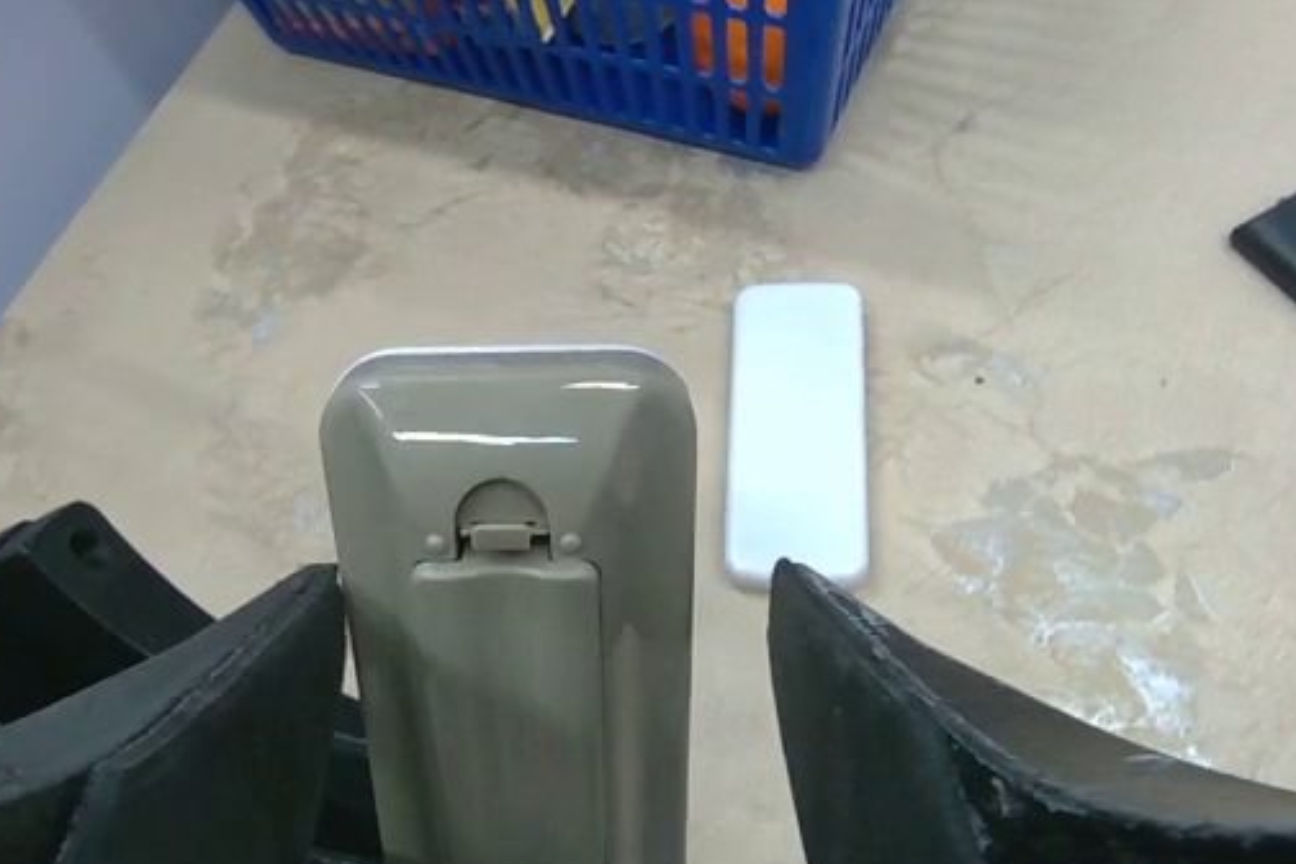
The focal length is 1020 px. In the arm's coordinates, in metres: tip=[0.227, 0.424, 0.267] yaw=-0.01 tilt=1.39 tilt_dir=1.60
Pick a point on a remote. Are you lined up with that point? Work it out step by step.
Remote: at (510, 682)
Spot straight below the gripper: (550, 587)
Gap right in the picture ≈ -0.004 m
Gap up in the picture ≈ -0.016 m
Picture right, in the arm's axes = (cos(yaw), sin(yaw)) = (cos(-0.01), sin(-0.01)) = (1.000, -0.010)
Picture up, in the arm's axes = (-sin(yaw), cos(yaw)) = (0.010, 1.000)
Move = gap right × picture right + gap up × picture up = -0.004 × (1.000, -0.010) + (-0.016) × (0.010, 1.000) = (-0.004, -0.016) m
Target = tip + move = (0.227, 0.424) + (-0.004, -0.016) = (0.223, 0.408) m
Distance to move = √((-0.004)² + (-0.016)²) = 0.016 m
Lined up (within 0.02 m)? 0.016 < 0.02, so yes
